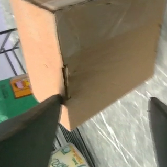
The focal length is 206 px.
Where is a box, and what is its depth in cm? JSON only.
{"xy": [93, 37], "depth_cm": 13.6}
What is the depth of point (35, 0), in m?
0.122
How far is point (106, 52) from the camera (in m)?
0.152
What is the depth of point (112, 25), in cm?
14.5
